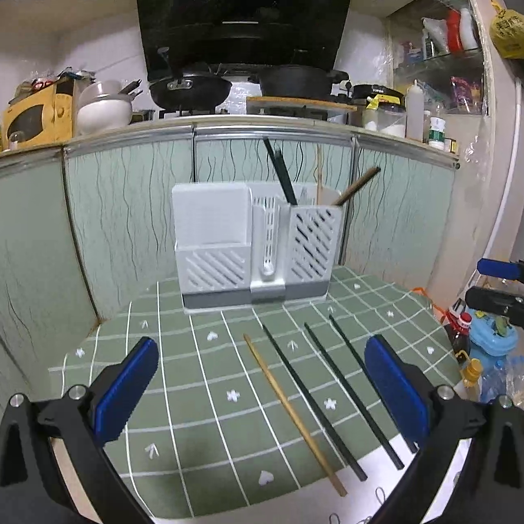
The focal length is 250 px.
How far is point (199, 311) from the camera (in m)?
0.37
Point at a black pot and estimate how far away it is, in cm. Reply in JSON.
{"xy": [286, 80], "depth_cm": 71.0}
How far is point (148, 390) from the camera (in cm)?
24.3
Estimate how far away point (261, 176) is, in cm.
65.8
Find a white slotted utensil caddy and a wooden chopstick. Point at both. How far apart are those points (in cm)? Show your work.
White slotted utensil caddy: pixel (245, 246), depth ≈ 33.7 cm
Wooden chopstick: pixel (352, 190), depth ≈ 31.9 cm
Difference in the image plane ≈ 16.7 cm
Depth difference = 33.7 - 31.9 = 1.8 cm
Distance = √(difference in the image plane² + depth difference²) = √(16.7² + 1.8²) = 16.8 cm
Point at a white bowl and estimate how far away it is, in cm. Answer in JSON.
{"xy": [104, 115], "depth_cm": 52.3}
